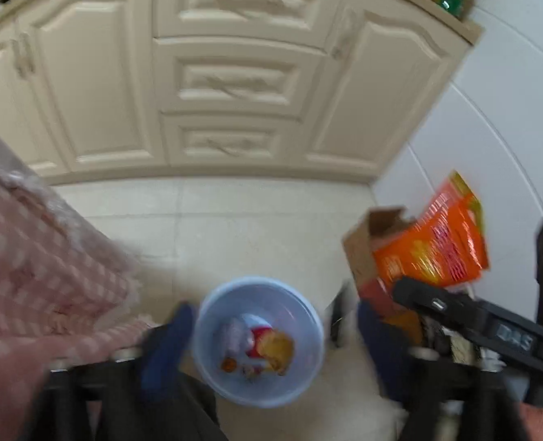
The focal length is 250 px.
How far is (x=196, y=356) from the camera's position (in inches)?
14.56

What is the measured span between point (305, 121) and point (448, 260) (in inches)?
22.37

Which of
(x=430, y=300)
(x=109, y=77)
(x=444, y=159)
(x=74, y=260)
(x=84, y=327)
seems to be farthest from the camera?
(x=444, y=159)

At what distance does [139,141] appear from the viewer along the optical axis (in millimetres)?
683

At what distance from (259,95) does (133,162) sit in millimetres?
477

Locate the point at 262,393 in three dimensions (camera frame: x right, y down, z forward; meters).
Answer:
(-0.021, 0.363, 0.437)

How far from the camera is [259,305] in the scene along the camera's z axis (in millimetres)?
580

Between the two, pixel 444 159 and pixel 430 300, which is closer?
pixel 430 300

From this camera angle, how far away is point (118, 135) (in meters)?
0.641

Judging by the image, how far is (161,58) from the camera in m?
0.470

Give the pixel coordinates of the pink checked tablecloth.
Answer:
(7, 291)

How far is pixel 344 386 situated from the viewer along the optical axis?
62.2 centimetres

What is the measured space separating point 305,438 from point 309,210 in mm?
785

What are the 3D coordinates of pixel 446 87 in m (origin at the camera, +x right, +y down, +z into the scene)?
(0.545, -0.430, 0.564)

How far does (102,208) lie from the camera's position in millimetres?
756

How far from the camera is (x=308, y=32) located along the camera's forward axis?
46.4 cm

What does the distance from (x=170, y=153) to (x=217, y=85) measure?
0.292 m

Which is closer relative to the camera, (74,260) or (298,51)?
(74,260)

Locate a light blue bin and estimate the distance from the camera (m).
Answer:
(264, 295), 0.529 m
